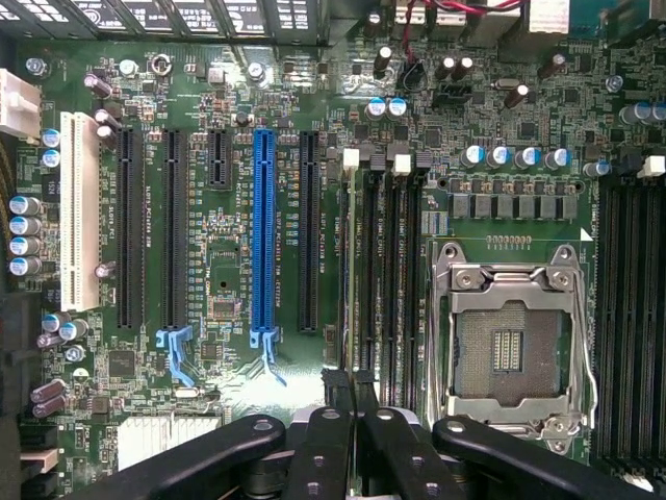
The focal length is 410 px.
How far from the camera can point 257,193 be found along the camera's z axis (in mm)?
185

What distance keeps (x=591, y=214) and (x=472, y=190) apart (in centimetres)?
6.1

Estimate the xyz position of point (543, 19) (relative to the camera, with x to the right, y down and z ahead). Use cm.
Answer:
(8.6, -9.6, 16.5)

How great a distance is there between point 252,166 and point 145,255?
0.215ft

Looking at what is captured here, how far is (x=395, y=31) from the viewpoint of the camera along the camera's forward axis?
0.185 m

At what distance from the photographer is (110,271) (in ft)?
0.608

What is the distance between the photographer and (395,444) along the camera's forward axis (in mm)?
92

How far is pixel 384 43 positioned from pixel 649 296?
6.98 inches

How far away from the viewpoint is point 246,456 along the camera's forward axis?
0.090 metres

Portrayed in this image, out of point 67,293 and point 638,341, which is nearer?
point 67,293

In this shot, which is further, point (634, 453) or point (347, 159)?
point (634, 453)

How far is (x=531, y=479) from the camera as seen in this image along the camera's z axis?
0.272 feet

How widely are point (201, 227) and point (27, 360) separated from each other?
95 mm

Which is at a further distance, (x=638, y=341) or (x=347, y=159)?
(x=638, y=341)

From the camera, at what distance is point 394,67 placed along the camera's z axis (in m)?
0.193

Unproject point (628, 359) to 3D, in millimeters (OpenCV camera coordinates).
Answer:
(145, 51, 198)

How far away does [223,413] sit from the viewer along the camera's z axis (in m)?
0.194

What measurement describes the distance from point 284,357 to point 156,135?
12.0 centimetres

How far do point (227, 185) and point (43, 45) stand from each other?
0.107m

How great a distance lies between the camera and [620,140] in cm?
19.8

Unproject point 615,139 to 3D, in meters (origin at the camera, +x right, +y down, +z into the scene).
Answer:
(0.138, -0.056, 0.197)
